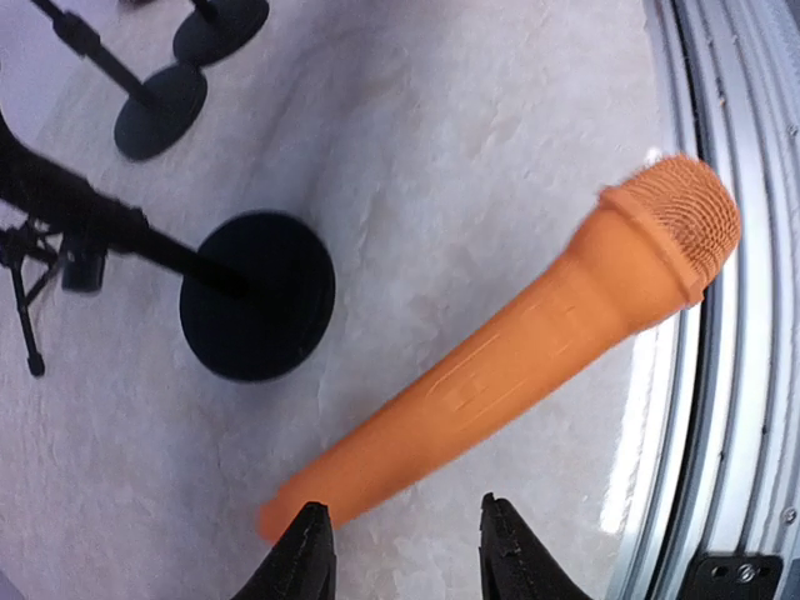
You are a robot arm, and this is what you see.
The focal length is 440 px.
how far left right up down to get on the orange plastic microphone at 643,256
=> right: 0.060 m, then up: 0.053 m
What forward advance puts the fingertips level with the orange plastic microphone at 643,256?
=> about 0.032 m
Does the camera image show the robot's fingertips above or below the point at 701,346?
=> below
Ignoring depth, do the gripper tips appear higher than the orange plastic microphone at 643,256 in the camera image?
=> no
